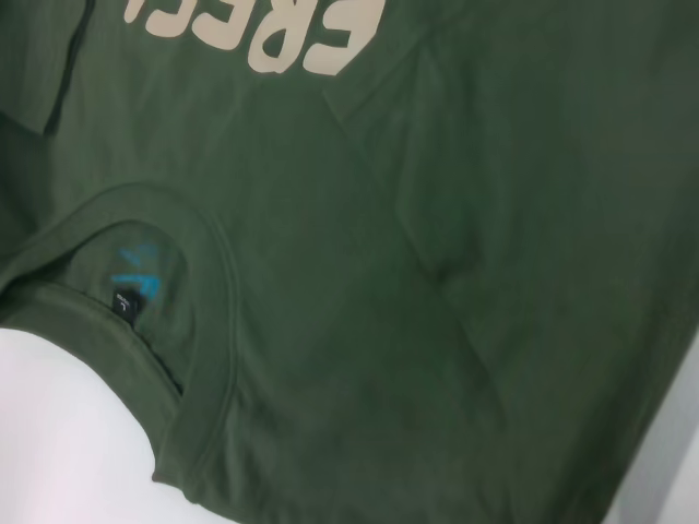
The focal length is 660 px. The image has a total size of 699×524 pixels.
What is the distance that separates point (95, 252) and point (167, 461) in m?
0.120

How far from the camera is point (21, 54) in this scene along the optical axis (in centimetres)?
41.6

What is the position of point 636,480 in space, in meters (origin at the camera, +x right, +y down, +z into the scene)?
(0.082, 0.063, 0.196)

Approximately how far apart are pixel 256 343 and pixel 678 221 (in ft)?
0.545

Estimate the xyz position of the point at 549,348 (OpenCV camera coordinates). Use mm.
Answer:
(62, 27, 212)

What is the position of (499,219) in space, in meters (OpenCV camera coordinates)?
(0.049, -0.016, 0.228)

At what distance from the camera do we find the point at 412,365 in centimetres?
23.8

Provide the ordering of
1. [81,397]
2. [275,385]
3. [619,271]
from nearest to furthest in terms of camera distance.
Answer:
[619,271], [275,385], [81,397]

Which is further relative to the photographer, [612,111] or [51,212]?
[51,212]

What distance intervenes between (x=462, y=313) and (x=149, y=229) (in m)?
0.173

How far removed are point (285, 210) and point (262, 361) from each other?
0.065 m

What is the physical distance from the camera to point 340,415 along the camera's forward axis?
0.251 m

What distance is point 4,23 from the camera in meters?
0.430

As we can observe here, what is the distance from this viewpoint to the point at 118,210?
343mm

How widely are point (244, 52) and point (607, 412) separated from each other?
0.732ft

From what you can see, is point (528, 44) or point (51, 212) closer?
point (528, 44)

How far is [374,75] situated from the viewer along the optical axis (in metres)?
0.269

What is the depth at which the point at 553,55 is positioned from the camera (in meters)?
0.228

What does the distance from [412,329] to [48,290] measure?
0.221 m

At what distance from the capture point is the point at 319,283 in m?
0.266

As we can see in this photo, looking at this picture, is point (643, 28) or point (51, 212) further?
point (51, 212)

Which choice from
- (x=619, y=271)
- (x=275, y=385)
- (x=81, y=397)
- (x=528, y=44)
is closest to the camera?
(x=619, y=271)

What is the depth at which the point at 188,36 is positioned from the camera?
337 millimetres
